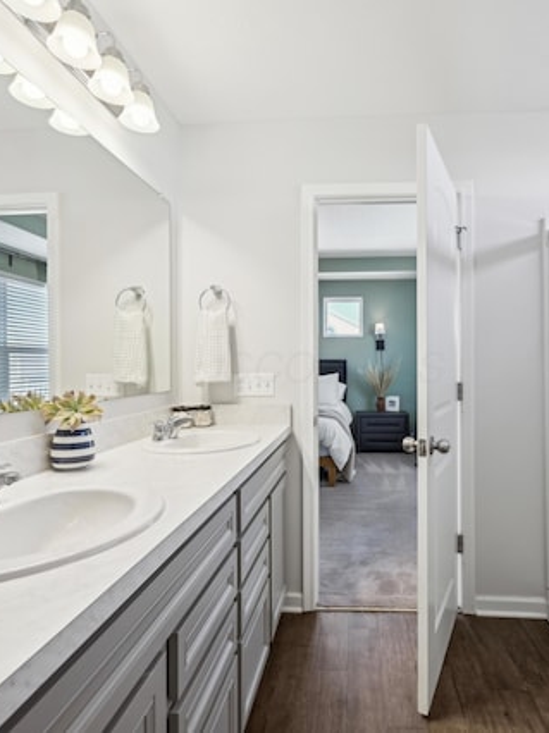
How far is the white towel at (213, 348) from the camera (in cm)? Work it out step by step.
Edges: (218, 304), (217, 383)
True size ≈ 36.1 cm
Size in pixels = sqrt((218 - 217)^2 + (383 - 304)^2) = 79 px
Focal length ≈ 470 px
Distance from the camera = focal length * true size / size in pixels = 470 * 36.1 / 79 = 214.8 cm
